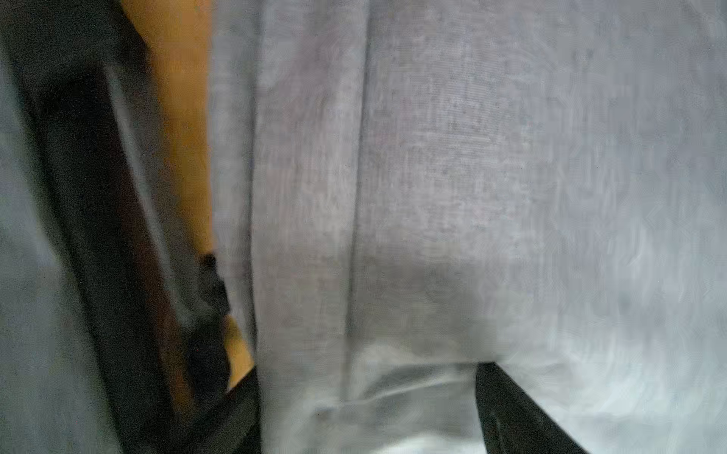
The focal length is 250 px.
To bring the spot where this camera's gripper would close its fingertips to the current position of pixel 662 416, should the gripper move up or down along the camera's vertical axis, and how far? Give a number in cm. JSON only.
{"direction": "down", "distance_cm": 2.0}

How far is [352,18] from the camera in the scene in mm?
74

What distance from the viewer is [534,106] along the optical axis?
78 mm

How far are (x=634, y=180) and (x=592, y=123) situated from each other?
2.3 cm

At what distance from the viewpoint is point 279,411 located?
0.280 ft

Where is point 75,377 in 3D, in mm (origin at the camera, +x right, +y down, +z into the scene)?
(-93, 46, 81)

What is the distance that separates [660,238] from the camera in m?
0.085

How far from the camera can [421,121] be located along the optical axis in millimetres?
75

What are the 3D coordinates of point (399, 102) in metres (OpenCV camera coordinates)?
(0.010, -0.034, 0.075)

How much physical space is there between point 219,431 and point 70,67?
0.358 feet

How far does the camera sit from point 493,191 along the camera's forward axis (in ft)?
0.257

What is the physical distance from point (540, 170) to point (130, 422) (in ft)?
0.521

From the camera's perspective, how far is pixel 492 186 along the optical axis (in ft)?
0.256

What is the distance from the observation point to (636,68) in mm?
82

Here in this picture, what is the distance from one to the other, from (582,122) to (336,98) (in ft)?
0.254

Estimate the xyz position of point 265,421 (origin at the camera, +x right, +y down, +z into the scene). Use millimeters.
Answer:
(-33, 61, 85)

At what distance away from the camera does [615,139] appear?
82mm

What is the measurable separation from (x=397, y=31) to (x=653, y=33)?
84mm

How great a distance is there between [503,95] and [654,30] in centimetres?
5.7

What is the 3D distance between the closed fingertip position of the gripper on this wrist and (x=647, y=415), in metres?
0.112

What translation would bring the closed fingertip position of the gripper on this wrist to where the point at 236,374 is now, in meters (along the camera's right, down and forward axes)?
(-0.056, 0.011, 0.017)

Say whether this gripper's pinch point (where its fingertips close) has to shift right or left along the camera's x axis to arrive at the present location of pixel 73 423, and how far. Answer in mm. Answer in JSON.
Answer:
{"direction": "left", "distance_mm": 92}
